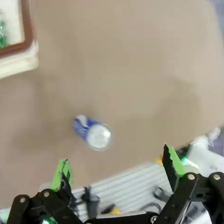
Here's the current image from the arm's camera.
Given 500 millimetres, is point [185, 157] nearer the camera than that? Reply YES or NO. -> NO.
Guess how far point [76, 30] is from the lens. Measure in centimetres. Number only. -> 39.9
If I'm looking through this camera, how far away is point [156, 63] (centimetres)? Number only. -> 50.7
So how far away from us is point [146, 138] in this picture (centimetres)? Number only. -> 51.9
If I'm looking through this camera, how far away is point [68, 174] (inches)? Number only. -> 5.1
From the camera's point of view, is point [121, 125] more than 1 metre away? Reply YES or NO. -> NO.
